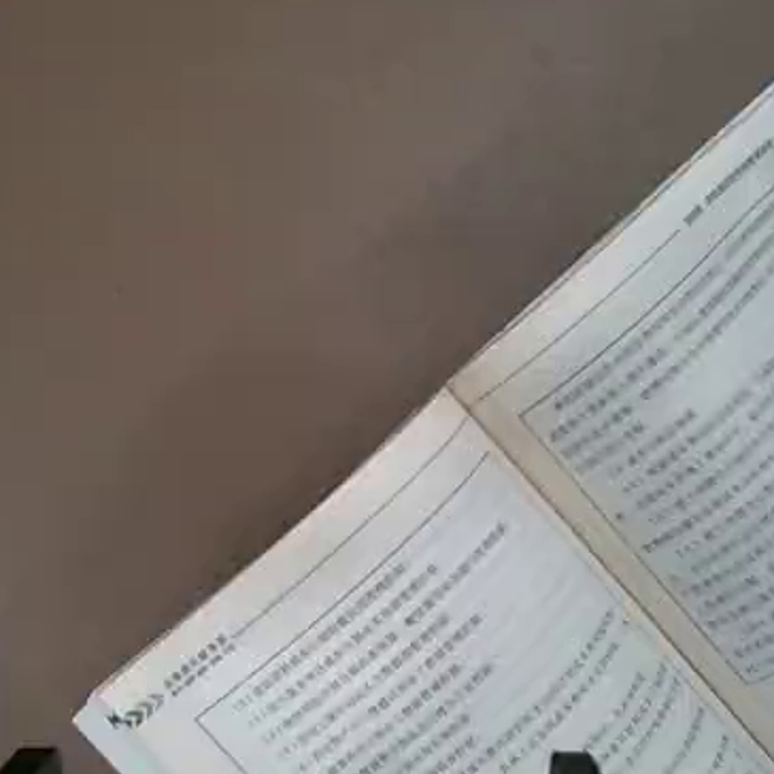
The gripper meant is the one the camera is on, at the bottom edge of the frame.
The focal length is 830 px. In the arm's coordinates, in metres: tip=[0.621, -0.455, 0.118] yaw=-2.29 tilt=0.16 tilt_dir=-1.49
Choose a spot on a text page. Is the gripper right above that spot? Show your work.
Text page: at (343, 730)
Spot straight below the gripper: (298, 668)
Gap right in the image ≈ 0.012 m
Gap up in the image ≈ -0.019 m
Image right, in the arm's axes = (cos(yaw), sin(yaw)) = (cos(-2.29), sin(-2.29)) = (-0.659, -0.752)
Image up, in the arm's axes = (-sin(yaw), cos(yaw)) = (0.752, -0.659)
Move = gap right × image right + gap up × image up = 0.012 × (-0.659, -0.752) + (-0.019) × (0.752, -0.659) = (-0.022, 0.003) m
New position = tip + move = (0.621, -0.455) + (-0.022, 0.003) = (0.599, -0.452) m
Length of the move = √((-0.022)² + 0.003²) = 0.022 m
Lined up (within 0.02 m)? 0.022 ≥ 0.02, so no
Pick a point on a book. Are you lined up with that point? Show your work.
Book: at (698, 536)
Spot straight below the gripper: (298, 668)
Gap right in the image ≈ 0.124 m
Gap up in the image ≈ 0.037 m
Image right, in the arm's axes = (cos(yaw), sin(yaw)) = (cos(-2.29), sin(-2.29)) = (-0.659, -0.752)
Image up, in the arm's axes = (-sin(yaw), cos(yaw)) = (0.752, -0.659)
Move = gap right × image right + gap up × image up = 0.124 × (-0.659, -0.752) + 0.037 × (0.752, -0.659) = (-0.054, -0.118) m
New position = tip + move = (0.621, -0.455) + (-0.054, -0.118) = (0.567, -0.573) m
Length of the move = √((-0.054)² + (-0.118)²) = 0.130 m
Lined up (within 0.02 m)? 0.130 ≥ 0.02, so no
